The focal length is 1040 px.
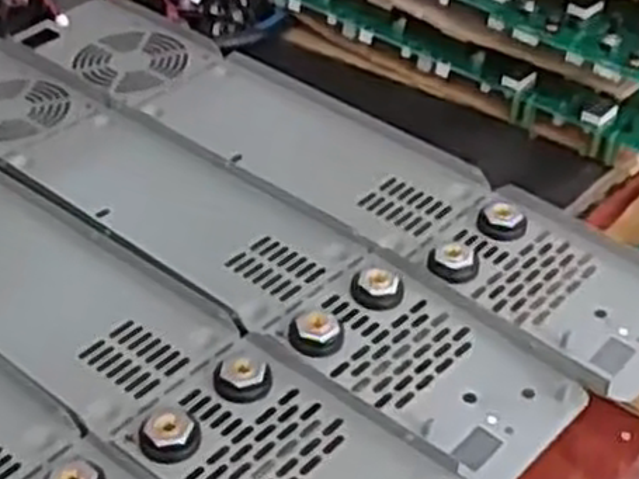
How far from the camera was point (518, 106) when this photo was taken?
0.744 m

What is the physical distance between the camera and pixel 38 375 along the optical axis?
21.24 inches

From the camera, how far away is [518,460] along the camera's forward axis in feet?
1.698

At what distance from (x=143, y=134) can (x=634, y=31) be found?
34.0 centimetres

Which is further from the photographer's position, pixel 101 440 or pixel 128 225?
pixel 128 225

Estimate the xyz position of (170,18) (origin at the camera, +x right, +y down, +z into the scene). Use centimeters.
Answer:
(-12.0, -17.8, 83.7)

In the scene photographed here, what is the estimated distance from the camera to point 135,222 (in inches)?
25.45

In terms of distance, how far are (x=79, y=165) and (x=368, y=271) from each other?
0.226 m

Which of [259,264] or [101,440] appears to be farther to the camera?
[259,264]

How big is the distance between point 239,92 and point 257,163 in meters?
0.094

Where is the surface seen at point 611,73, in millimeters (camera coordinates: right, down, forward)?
(190, -108, 679)

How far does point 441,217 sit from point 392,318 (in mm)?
98

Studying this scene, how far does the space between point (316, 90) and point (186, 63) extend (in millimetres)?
105

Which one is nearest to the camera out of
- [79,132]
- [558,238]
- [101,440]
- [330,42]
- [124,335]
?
[101,440]

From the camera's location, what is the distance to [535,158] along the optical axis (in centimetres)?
72.3

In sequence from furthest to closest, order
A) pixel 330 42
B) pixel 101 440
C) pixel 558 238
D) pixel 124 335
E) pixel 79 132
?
pixel 330 42
pixel 79 132
pixel 558 238
pixel 124 335
pixel 101 440

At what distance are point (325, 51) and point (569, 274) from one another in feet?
0.997

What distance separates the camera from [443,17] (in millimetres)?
758

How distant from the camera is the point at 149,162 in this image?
0.695 meters

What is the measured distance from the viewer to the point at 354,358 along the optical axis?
55.8 centimetres

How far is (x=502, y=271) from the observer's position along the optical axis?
0.613 meters

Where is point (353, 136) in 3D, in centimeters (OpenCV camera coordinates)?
(2.3, -7.1, 72.4)
